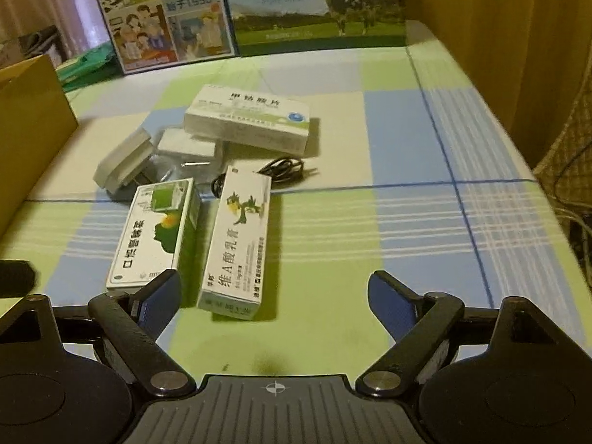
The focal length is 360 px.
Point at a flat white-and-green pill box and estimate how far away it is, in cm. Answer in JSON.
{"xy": [249, 118], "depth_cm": 34.7}
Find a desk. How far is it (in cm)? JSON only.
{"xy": [373, 232], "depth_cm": 28.0}
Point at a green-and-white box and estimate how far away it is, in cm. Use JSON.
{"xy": [160, 232], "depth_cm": 27.4}
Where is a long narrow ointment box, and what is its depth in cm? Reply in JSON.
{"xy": [237, 242], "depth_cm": 25.2}
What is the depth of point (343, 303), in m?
0.238
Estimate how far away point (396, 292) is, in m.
0.107
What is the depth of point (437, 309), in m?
0.084
